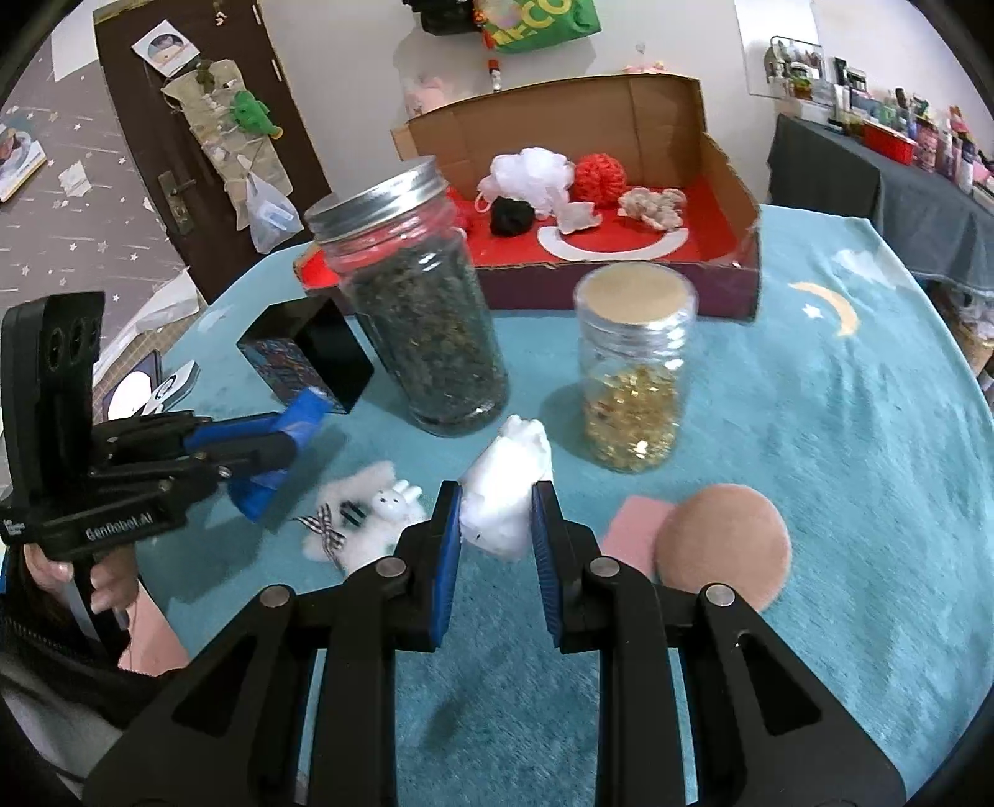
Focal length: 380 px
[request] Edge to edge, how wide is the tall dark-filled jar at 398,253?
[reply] 2.1 in
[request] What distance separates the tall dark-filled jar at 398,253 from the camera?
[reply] 5.1 in
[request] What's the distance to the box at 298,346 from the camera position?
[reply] 7.6 in
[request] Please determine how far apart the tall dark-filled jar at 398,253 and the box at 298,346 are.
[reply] 3.9 in
